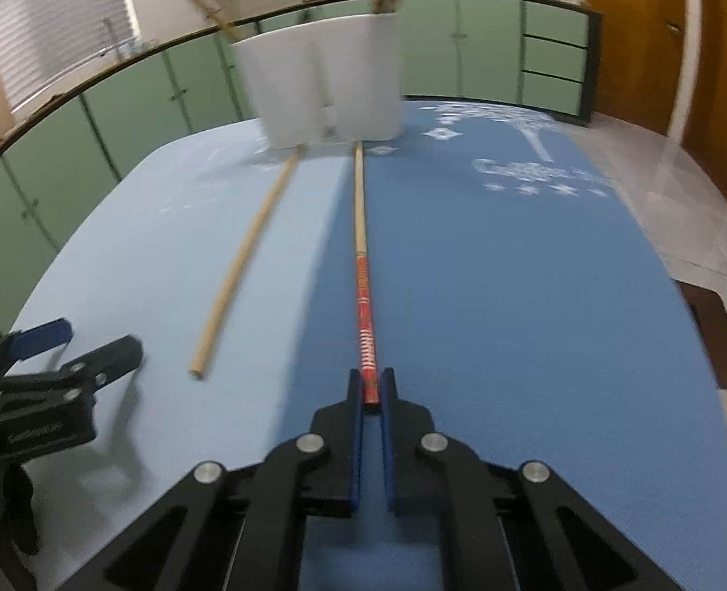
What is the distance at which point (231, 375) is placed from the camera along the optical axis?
0.14 metres

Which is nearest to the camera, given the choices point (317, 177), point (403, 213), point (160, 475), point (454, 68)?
point (160, 475)

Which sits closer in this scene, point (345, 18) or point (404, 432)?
point (404, 432)

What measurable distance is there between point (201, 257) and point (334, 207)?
98 mm

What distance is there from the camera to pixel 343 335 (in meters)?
0.15

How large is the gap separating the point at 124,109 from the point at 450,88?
1.79 m

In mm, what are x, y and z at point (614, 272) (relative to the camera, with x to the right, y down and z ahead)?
(146, -14, 151)

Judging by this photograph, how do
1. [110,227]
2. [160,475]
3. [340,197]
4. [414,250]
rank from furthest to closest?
[110,227] → [340,197] → [414,250] → [160,475]

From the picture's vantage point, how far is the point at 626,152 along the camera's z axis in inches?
50.72

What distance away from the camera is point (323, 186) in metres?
0.24

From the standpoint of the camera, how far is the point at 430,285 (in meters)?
0.16

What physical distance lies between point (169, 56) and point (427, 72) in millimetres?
1468

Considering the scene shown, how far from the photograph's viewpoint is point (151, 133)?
3.953ft

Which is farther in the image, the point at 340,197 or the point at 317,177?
the point at 317,177

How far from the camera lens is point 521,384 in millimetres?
121

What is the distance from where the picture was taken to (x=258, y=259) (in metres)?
0.19

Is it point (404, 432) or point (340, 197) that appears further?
point (340, 197)

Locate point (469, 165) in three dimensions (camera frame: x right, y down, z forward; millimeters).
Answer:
(83, -102, 235)

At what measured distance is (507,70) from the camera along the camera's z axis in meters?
1.45

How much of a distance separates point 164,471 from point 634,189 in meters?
1.71

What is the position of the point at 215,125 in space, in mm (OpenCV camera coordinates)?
(-864, -988, 1592)

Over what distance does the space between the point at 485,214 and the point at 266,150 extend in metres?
0.23

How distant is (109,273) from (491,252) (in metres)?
0.29
